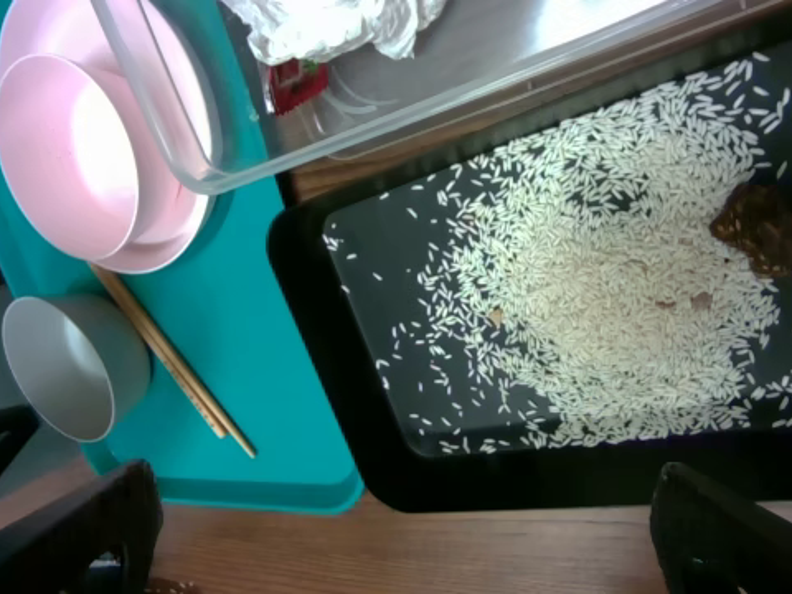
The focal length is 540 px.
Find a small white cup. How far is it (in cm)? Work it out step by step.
Pixel: (75, 352)
Edges: (16, 299), (127, 410)
Apparent size = sqrt((127 - 16)^2 + (410 - 299)^2) = 157 px
True size ≈ 12.2 cm
Distance = focal length * true size / apparent size = 540 * 12.2 / 157 = 42.0 cm
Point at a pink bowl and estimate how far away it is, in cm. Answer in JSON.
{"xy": [94, 183], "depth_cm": 37.3}
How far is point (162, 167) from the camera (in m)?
0.32
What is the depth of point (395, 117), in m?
0.17
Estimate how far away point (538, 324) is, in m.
0.28
